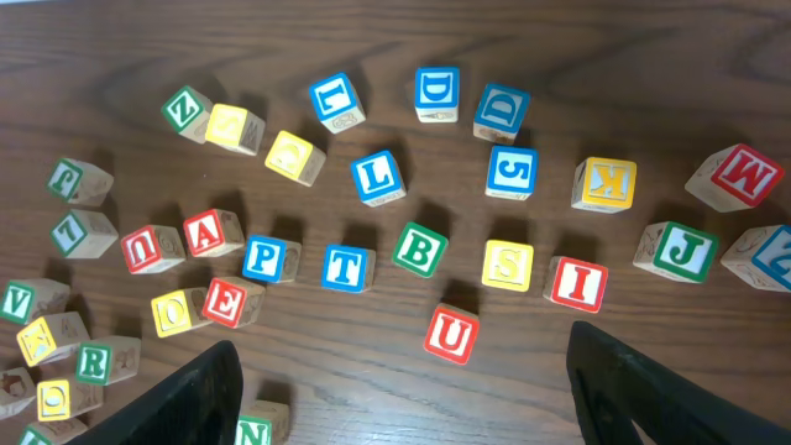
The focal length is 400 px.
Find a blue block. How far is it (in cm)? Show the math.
Position in the image: (344, 272)
Opposite edges: (342, 291), (348, 246)
Span in the image = sqrt((348 - 342)^2 + (291 - 246)^2) = 45 px
True span ≈ 3.2 cm
Depth = focal length * true span / span in the image = 400 * 3.2 / 45 = 28.4 cm
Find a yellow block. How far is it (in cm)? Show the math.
Position in the image: (509, 255)
Opposite edges: (504, 288), (510, 242)
Span in the image = sqrt((510 - 504)^2 + (288 - 242)^2) = 46 px
True span ≈ 3.0 cm
Depth = focal length * true span / span in the image = 400 * 3.0 / 46 = 26.1 cm
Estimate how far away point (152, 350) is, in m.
0.336
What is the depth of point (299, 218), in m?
0.323
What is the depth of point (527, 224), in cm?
29.1
